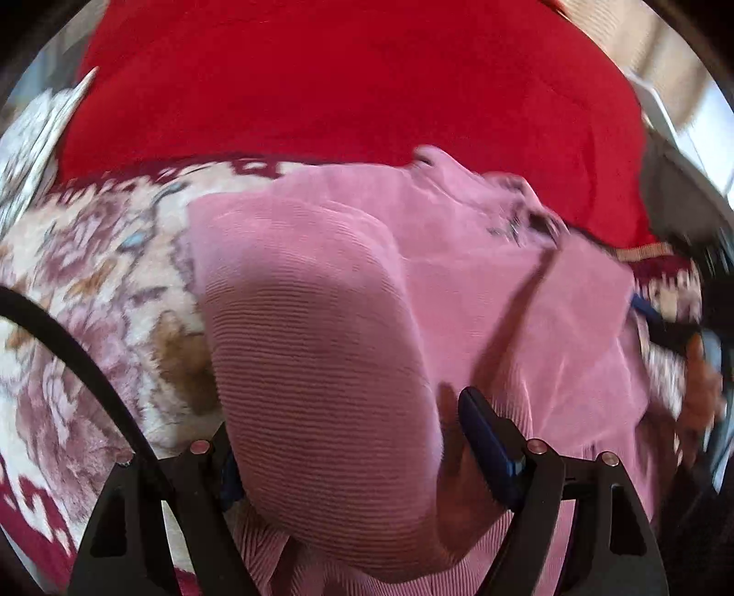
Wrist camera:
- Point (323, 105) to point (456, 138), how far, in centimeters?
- Going straight from point (323, 105) to point (456, 138) covers 18.1 centimeters.
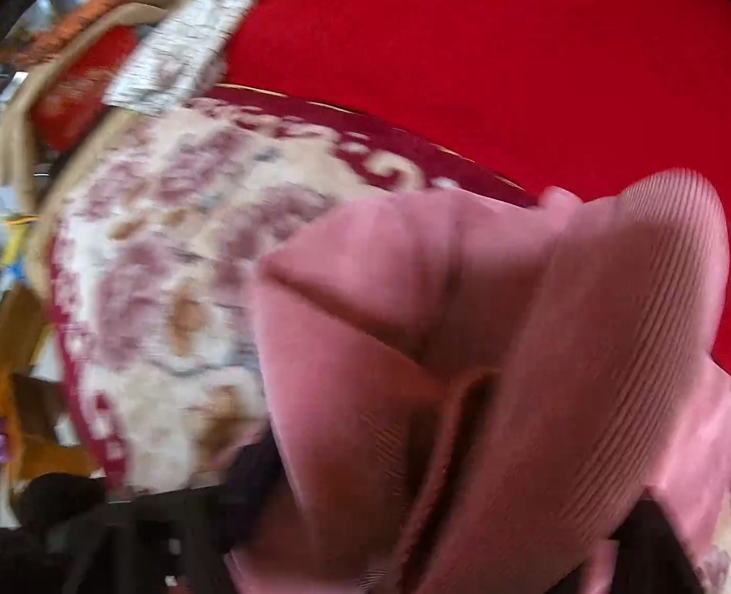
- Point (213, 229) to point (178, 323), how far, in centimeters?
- Going straight from point (213, 229) to point (178, 323) covers 8.4 centimeters.
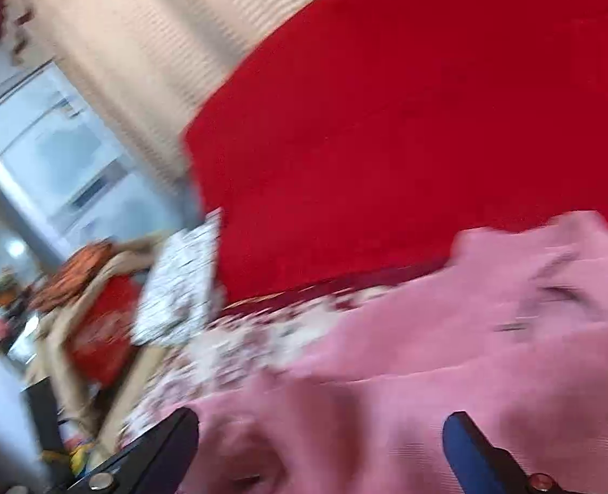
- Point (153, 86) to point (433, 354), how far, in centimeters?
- Going straight from point (153, 86) to point (433, 354) covers 124.4 centimeters.
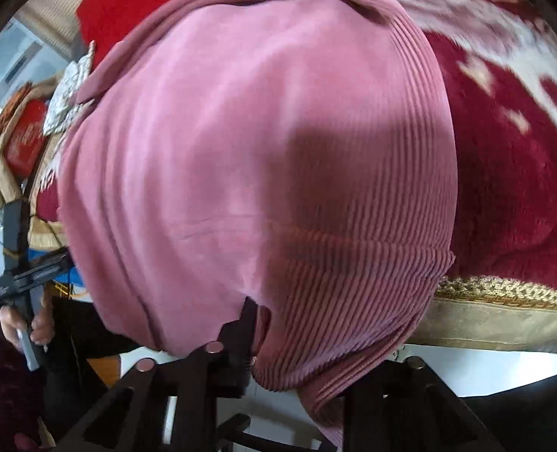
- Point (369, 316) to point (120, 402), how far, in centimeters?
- Going straight from point (369, 316) to point (120, 402) covers 8.9 centimeters.
